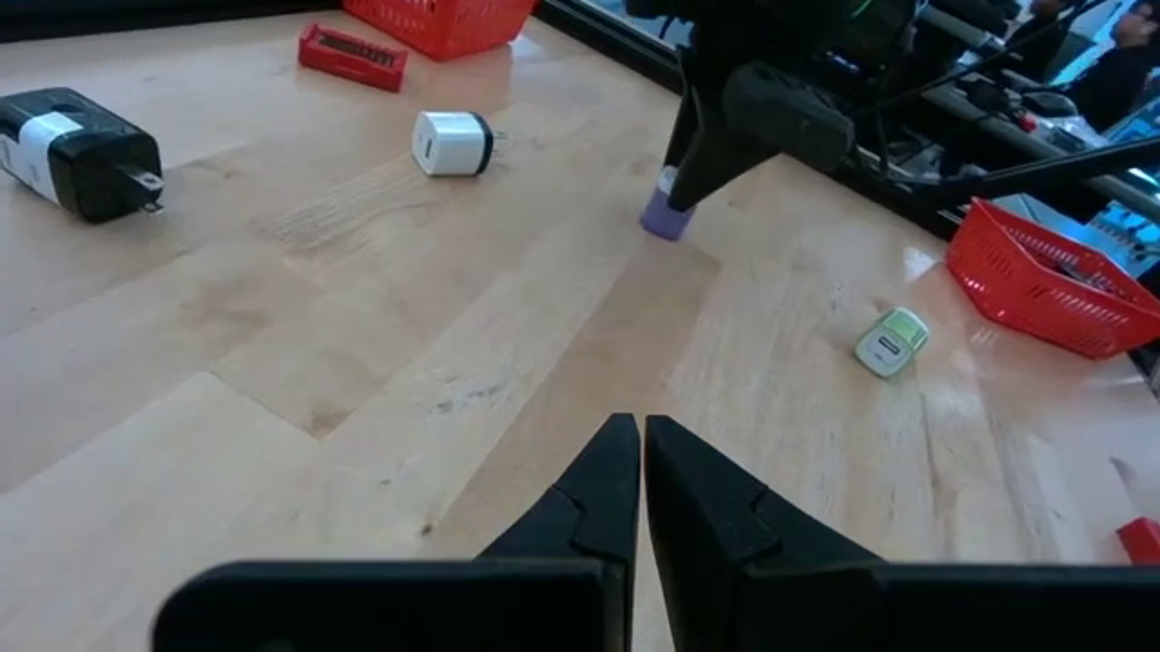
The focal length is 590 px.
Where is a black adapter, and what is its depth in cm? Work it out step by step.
Location: (82, 154)
Endpoints: (51, 202), (105, 110)
Size in the image = sqrt((105 - 51)^2 + (202 - 110)^2) = 107 px
Physical size ≈ 3.8 cm
Distance = focal length * physical size / size in the image = 590 * 3.8 / 107 = 21.0 cm
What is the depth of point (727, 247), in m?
0.392
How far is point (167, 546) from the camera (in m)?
0.151
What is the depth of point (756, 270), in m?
0.383
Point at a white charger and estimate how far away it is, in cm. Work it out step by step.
Location: (450, 140)
Endpoints: (412, 143), (493, 143)
Size in the image = 493 - 412 = 81 px
Physical size ≈ 4.4 cm
Distance = focal length * physical size / size in the image = 590 * 4.4 / 81 = 32.0 cm
